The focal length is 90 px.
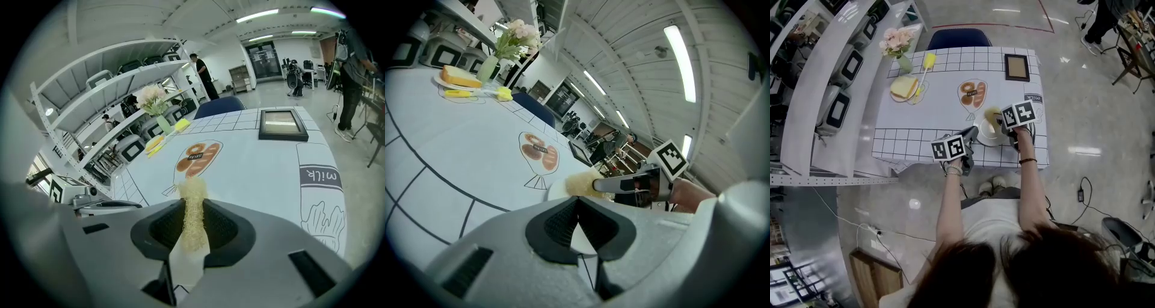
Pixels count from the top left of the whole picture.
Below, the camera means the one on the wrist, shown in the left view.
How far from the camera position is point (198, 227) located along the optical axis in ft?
0.307

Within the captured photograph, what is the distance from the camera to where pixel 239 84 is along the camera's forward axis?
3325 mm

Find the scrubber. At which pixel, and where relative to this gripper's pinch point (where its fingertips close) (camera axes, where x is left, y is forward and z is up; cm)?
[194,194], offset (-0.6, -0.2, 0.6)

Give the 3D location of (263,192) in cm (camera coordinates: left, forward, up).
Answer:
(-10.3, 11.2, -5.5)

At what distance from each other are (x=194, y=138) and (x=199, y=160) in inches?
5.34

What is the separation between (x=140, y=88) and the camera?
3.853 ft

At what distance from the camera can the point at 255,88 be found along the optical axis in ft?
10.762

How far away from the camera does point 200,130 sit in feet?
1.239

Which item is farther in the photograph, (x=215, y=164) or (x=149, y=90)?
(x=149, y=90)

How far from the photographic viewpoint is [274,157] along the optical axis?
13.8 centimetres

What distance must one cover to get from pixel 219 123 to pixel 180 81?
73.22 inches

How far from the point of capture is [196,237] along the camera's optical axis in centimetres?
8.5

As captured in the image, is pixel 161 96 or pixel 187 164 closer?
pixel 187 164

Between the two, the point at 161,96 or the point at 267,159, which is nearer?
the point at 267,159

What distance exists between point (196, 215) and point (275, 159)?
6.49 inches

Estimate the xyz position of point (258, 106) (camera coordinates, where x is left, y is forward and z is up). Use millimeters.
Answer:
(-1719, 1971, 1325)

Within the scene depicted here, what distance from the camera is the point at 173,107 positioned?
127.7cm

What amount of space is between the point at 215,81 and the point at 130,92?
174.35 inches
